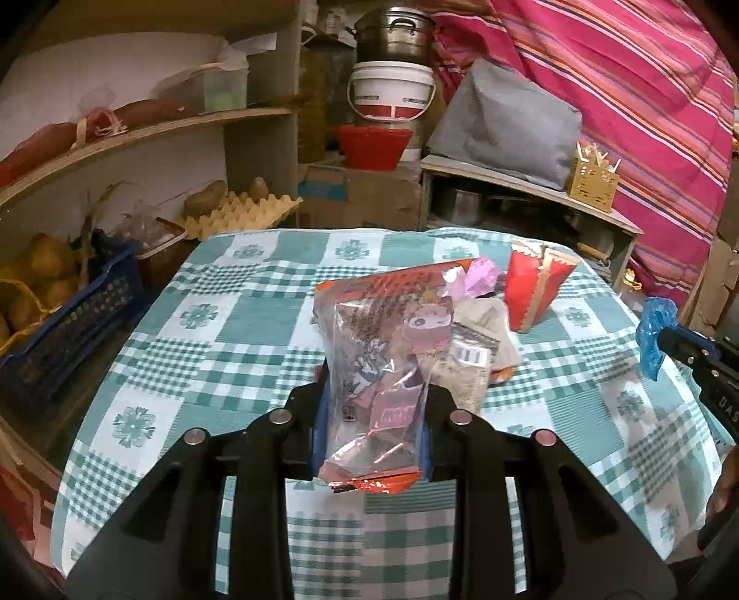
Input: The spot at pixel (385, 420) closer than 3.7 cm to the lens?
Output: No
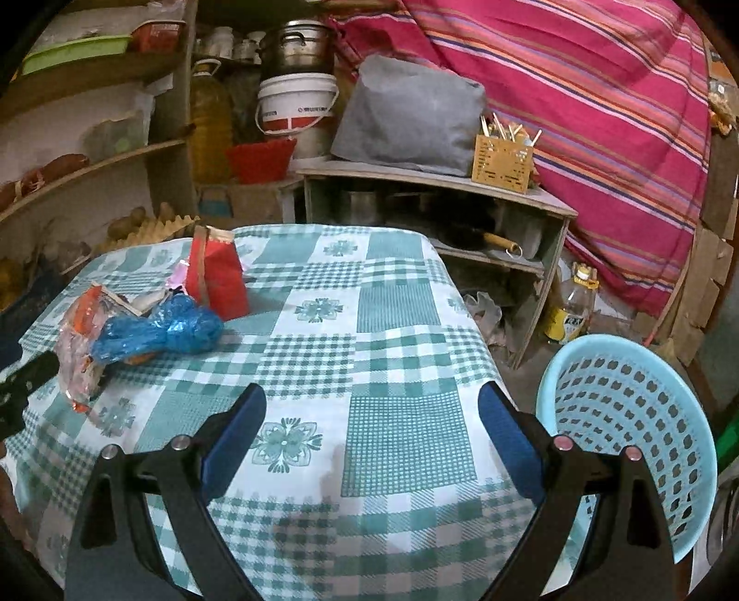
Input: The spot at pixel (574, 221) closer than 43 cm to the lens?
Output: No
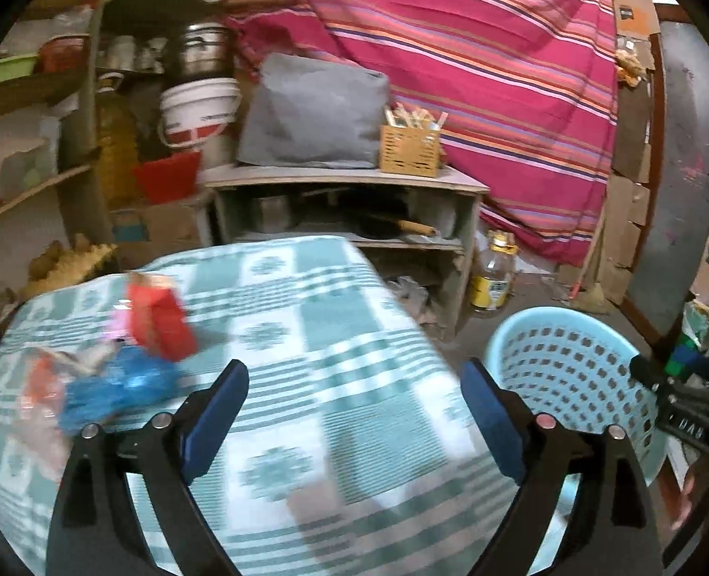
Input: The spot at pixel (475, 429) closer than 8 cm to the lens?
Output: No
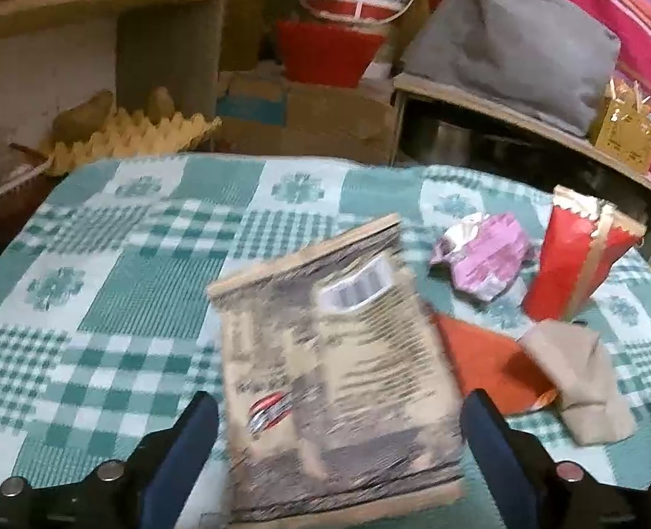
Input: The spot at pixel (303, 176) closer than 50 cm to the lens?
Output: Yes
